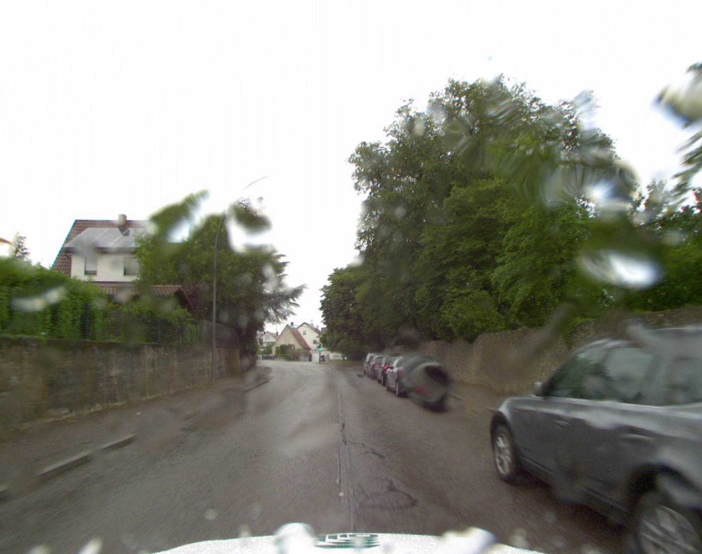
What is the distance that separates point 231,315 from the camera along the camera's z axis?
30958mm

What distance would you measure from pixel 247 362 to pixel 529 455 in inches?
1279

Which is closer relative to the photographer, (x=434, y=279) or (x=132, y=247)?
(x=434, y=279)

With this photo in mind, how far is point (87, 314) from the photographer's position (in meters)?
11.6

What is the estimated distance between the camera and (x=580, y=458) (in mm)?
3822

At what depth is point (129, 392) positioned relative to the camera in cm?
1311

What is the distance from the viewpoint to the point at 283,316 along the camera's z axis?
5432cm

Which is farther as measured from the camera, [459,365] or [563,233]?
[459,365]

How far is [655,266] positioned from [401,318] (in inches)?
1110

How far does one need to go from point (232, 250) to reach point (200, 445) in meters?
19.2

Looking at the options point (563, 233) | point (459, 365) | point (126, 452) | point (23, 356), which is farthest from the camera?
point (459, 365)

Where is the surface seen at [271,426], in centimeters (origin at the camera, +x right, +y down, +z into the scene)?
(-173, 317, 1012)

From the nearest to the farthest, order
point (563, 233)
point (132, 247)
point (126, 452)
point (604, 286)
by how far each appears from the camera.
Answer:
point (126, 452) → point (604, 286) → point (563, 233) → point (132, 247)

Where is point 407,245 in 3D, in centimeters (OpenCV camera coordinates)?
(339, -180, 3118)

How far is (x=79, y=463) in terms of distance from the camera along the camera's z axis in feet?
21.3

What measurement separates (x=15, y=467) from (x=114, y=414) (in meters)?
5.15

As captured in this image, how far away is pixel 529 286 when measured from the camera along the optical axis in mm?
14390

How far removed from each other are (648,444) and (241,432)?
765cm

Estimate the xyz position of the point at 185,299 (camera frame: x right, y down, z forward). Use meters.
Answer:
(-7.24, 1.01, 21.00)

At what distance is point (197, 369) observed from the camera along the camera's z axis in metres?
20.1

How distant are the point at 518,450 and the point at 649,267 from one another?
8.69 m

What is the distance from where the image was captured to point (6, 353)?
8347 millimetres
